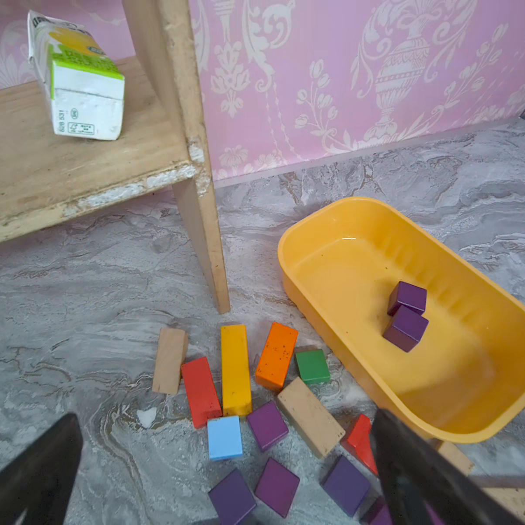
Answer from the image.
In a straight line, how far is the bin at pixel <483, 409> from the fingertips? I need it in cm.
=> 28.8 cm.
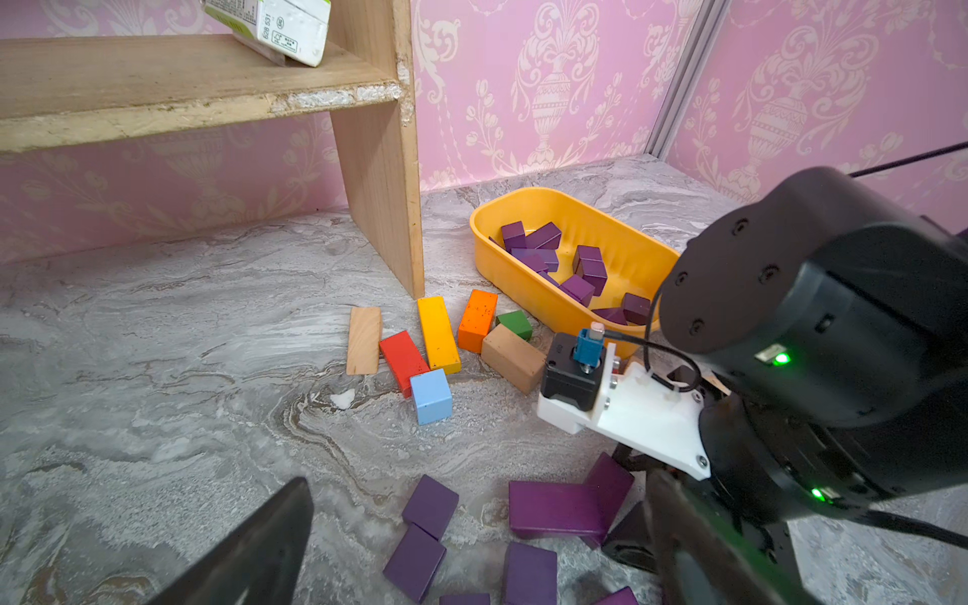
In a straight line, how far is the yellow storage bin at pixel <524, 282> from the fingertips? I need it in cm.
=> 28.0 cm.
